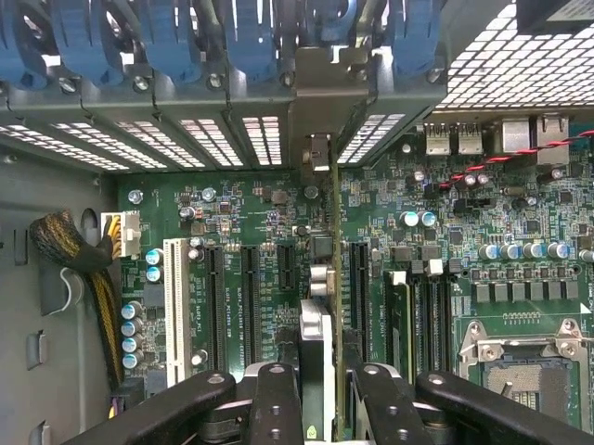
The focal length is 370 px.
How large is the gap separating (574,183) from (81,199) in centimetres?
27.6

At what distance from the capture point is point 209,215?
8.26 inches

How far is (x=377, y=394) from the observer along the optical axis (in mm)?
92

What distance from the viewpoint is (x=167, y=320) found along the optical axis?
194 millimetres

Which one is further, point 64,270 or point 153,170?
point 153,170

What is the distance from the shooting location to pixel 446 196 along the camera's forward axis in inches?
8.36

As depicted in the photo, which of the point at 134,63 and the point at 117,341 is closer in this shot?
the point at 134,63

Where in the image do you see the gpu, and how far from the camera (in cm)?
[319, 287], 15.6 cm

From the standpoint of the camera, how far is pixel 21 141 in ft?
0.431

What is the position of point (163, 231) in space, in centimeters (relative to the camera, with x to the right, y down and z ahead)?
(-7.6, 0.2, 20.9)

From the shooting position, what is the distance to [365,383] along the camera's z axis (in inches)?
3.89

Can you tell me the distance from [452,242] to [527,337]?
0.071 meters

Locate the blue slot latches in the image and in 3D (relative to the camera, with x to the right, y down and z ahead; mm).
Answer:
(251,28), at (-11, -48, 88)

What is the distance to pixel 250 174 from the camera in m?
0.211

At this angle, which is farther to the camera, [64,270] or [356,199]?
[356,199]

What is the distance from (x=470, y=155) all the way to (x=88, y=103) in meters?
0.192

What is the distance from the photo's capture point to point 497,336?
212mm

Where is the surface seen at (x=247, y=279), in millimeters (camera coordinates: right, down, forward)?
(-28, 30, 207)

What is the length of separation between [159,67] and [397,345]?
182 millimetres
